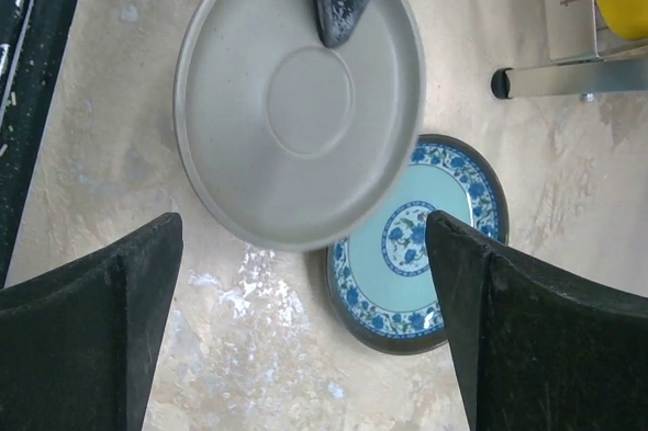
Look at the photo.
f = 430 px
- is the blue-patterned plate at (380,282) left of the jaws
True or false?
- False.
- How much approach distance remains between the fingertips and the grey plate at (280,114)?
- 6.7 cm.
- Do we move right or left to line up with the dish rack at (593,60)?
- My answer: right.
- if the hand moves 10 cm straight ahead, does it still fall short of the blue-patterned plate at (380,282)
True or false?
- False.
- How far sideways must you move the gripper to be aligned with the grey plate at (280,114)?
- Estimate: 1.0 cm to the left.
- What's the along-axis gap between the gripper tips and the dish rack at (593,60)?
- The dish rack at (593,60): 13.2 cm.
